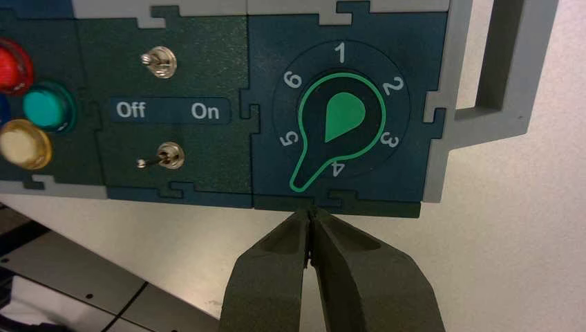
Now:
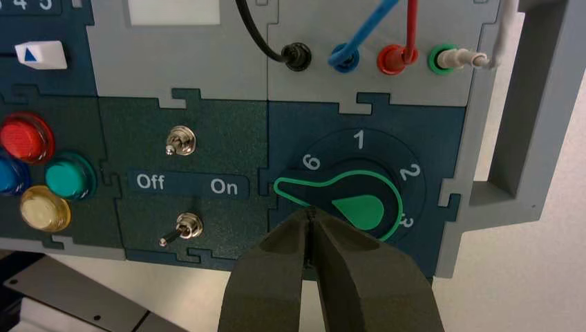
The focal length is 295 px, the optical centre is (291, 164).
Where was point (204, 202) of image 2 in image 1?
[185, 129]
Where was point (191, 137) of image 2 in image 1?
[171, 58]
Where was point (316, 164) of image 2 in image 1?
[297, 81]
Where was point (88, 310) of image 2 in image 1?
[81, 290]
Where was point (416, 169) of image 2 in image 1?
[399, 82]
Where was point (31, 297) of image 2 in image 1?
[22, 275]
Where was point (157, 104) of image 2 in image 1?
[136, 25]
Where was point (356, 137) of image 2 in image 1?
[337, 50]
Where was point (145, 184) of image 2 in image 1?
[125, 112]
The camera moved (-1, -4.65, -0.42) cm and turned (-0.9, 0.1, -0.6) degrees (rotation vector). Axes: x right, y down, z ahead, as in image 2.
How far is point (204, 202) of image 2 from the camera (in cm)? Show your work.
In image 1: (185, 129)
Lens distortion: small
Corrected for the turn = (185, 129) rotated by (0.9, -0.1, 0.6) degrees = (185, 123)
Parallax in y = 123 - 202 = -79 px
Pixels from centre = 123 - 164 = -41 px
Depth = (focal length * move down - pixels from centre * move ahead) / parallax = (295 * (-4.65) - (-41) * (-0.42)) / (-79) = (-1371.75 - 17.22) / (-79) = -1388.97 / (-79) = 17.6 cm
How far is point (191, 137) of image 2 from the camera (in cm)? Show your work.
In image 1: (171, 58)
Lens distortion: small
Corrected for the turn = (171, 58) rotated by (0.9, -0.1, 0.6) degrees = (171, 51)
Parallax in y = 51 - 137 = -86 px
Pixels from centre = 51 - 164 = -113 px
Depth = (focal length * move down - pixels from centre * move ahead) / parallax = (295 * (-4.65) - (-113) * (-0.42)) / (-86) = (-1371.75 - 47.46) / (-86) = -1419.21 / (-86) = 16.5 cm
